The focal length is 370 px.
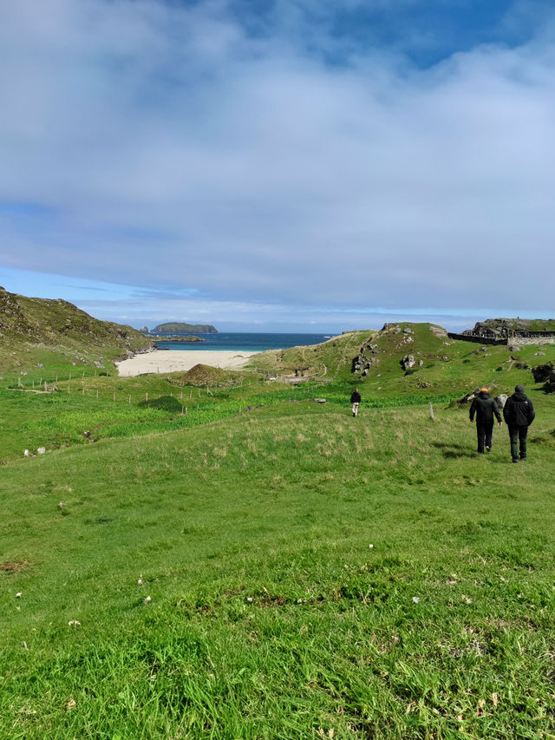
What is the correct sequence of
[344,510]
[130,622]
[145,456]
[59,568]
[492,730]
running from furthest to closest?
1. [145,456]
2. [344,510]
3. [59,568]
4. [130,622]
5. [492,730]

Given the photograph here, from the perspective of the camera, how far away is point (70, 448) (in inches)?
1430

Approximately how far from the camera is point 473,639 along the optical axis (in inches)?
234

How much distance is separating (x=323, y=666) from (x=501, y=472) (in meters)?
17.8

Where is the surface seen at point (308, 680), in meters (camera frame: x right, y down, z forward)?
(0.45, 4.51, 5.41)

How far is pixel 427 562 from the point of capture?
947 cm

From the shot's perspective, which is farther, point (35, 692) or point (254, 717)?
point (35, 692)

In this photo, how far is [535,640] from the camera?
573cm

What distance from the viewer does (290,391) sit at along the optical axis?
7369cm

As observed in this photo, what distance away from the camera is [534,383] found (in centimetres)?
4719

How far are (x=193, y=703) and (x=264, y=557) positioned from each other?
6.45 meters

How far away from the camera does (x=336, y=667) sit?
5.57 metres

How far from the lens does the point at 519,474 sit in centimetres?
1917

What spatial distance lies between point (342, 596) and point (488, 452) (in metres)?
18.5

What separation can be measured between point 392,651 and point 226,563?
6831 millimetres

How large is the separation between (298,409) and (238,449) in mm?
20857

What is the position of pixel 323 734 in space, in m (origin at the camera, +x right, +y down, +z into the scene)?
(0.55, 4.33, 4.43)

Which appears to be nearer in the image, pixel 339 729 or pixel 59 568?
pixel 339 729

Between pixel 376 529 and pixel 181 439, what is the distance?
830 inches

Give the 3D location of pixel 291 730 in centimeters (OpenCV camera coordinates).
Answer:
(17, 439, 454)

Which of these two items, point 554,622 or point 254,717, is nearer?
point 254,717

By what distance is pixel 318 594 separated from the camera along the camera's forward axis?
8359 mm

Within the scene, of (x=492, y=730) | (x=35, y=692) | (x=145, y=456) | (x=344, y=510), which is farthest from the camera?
(x=145, y=456)
